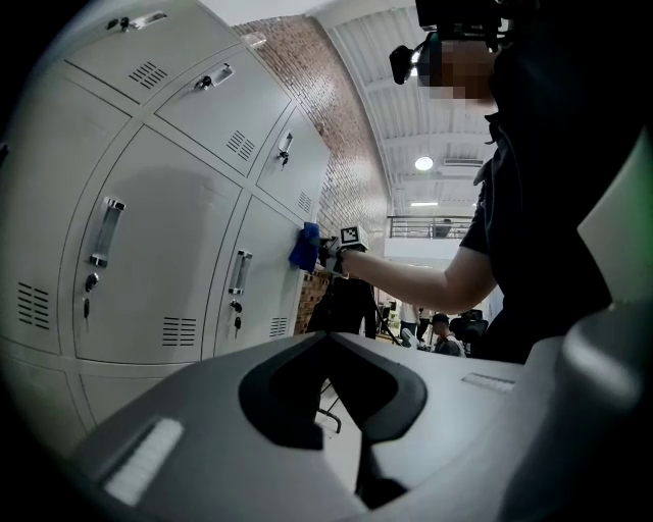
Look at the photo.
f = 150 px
The Euclidean distance from the cloth at column 304, row 248 to the surface at column 315, row 204 measures 0.21 metres.
The Euclidean distance from the surface at column 329, row 125 to the surface at column 422, row 273 measures 2.15 metres.
The Euclidean distance from the surface at column 402, row 241 to the surface at column 381, row 138 measures 3.49 metres.
